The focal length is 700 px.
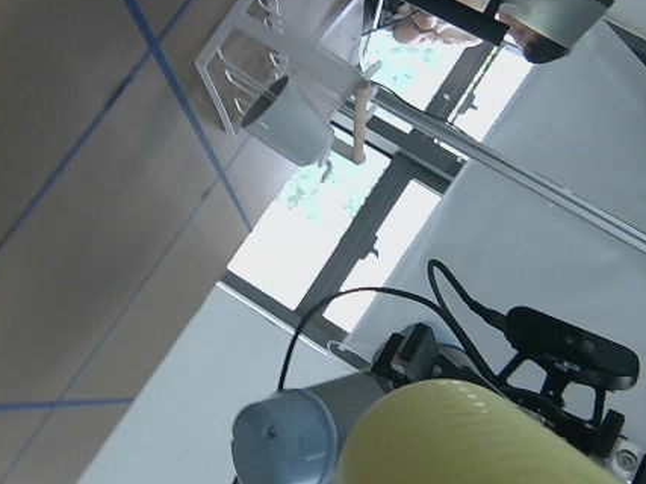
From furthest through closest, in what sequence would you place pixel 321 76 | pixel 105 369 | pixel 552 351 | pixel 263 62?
pixel 105 369
pixel 263 62
pixel 321 76
pixel 552 351

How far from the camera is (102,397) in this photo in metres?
1.117

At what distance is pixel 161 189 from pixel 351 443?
71.1 centimetres

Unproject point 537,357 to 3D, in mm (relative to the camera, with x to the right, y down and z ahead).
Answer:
(141, 76, 471)

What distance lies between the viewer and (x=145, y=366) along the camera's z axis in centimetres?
125.0

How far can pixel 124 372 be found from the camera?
1156 mm

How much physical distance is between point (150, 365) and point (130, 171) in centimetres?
61.5

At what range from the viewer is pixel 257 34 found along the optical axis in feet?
2.426

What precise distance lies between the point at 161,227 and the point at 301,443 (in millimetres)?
498

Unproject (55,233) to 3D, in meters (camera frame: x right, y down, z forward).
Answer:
(-0.259, -0.008, 0.673)

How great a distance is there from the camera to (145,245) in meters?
0.911

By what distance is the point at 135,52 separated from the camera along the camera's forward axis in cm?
61.7

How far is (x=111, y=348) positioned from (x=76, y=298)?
23.3cm

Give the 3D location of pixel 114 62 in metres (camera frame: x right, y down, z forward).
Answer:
(-0.180, -0.154, 0.596)

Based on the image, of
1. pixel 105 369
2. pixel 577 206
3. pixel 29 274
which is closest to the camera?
pixel 29 274

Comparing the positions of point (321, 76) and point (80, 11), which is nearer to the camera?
point (80, 11)

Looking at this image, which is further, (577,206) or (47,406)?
(577,206)

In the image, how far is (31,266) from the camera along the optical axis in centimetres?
66.8

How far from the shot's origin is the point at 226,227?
4.006 ft

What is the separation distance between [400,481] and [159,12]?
55.8 centimetres

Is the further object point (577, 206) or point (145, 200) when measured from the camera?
point (577, 206)

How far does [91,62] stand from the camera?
56.5 centimetres

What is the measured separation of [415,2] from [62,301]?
0.817 m
